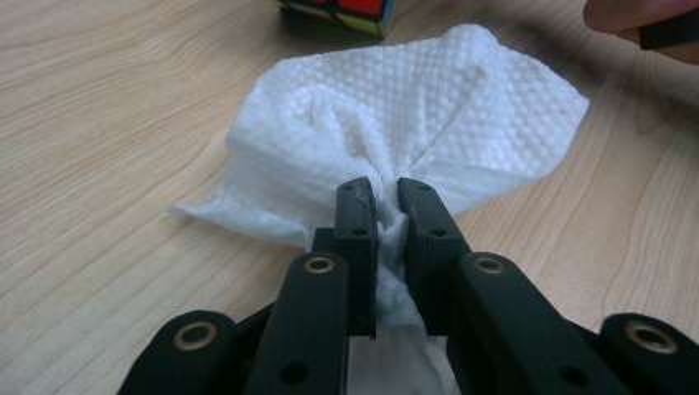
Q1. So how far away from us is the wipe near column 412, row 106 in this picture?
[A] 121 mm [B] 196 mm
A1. A

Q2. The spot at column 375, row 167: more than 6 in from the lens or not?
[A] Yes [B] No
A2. B

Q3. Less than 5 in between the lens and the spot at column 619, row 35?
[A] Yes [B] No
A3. B

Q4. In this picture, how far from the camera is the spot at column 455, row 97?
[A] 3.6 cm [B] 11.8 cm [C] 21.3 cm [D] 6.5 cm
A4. B

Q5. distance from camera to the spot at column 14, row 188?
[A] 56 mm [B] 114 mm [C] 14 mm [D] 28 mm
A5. B

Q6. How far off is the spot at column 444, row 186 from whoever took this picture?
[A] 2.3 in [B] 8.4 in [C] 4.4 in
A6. C

